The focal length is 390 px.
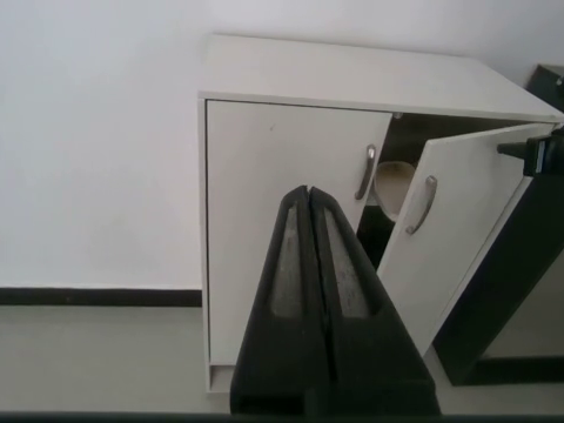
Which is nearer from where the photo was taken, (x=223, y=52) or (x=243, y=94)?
(x=243, y=94)

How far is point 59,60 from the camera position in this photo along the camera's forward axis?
685mm

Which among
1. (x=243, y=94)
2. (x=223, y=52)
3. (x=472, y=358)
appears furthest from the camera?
(x=472, y=358)

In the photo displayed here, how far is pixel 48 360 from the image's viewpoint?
938 mm

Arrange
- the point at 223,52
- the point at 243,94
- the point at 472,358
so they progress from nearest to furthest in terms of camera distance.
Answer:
the point at 243,94, the point at 223,52, the point at 472,358

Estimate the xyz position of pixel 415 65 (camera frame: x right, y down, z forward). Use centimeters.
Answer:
(22.6, -24.9, 65.9)

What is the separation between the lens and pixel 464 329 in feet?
3.147

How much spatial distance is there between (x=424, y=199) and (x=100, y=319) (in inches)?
35.29

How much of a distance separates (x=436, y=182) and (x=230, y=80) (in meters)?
0.301

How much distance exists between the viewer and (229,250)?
60.7cm

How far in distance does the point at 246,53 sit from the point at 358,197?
0.925ft

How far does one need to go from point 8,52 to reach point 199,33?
0.335 metres

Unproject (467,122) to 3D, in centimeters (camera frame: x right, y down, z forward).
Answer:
(27.2, -13.0, 57.0)

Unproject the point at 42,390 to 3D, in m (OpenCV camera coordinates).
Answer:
(-0.563, 0.422, 0.889)

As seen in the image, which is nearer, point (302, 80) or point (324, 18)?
point (302, 80)

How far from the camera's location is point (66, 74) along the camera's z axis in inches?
27.51

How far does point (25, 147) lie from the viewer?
77.2cm

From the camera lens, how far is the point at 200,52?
27.38 inches

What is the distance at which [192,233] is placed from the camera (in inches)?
37.21

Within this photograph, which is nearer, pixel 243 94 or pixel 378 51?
pixel 243 94

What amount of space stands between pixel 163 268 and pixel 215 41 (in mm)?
601

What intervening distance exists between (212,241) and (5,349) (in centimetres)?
74.9

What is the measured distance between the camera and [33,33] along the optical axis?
2.154 feet
